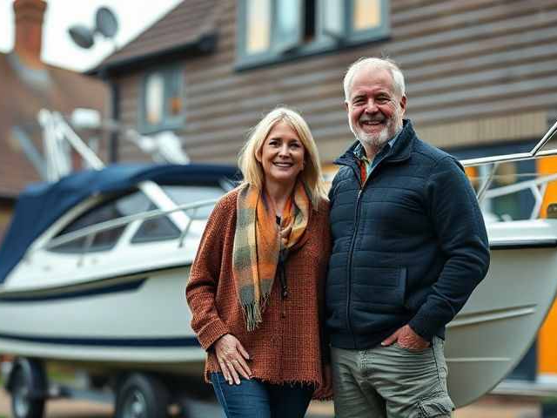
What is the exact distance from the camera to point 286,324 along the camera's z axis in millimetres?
3402

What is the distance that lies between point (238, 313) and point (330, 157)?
750 centimetres

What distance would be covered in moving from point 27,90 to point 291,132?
20793 mm

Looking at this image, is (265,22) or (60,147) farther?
(265,22)

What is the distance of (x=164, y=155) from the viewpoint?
381 inches

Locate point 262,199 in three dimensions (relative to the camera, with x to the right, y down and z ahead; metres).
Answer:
(-0.07, -0.04, 3.53)

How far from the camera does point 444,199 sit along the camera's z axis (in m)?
3.15

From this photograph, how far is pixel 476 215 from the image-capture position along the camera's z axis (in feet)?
10.4

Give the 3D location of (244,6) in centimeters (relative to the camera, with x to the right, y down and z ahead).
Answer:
(-50, -292, 1210)

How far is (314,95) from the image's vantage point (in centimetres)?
1111

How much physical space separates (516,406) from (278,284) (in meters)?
5.92

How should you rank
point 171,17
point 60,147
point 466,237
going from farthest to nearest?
point 171,17, point 60,147, point 466,237

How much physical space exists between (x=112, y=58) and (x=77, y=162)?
6883mm

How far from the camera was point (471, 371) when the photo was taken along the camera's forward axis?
494 cm

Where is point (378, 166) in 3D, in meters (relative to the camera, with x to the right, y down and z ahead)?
(0.40, -0.17, 3.35)

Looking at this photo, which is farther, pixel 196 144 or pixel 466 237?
pixel 196 144

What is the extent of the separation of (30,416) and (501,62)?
620 cm

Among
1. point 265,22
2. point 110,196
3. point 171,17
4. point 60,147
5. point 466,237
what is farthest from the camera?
point 171,17

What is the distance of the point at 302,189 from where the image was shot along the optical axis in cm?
360

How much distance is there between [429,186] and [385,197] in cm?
18

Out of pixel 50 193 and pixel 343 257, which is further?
pixel 50 193

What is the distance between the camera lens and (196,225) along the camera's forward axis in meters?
6.29

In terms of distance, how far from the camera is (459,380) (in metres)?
4.96
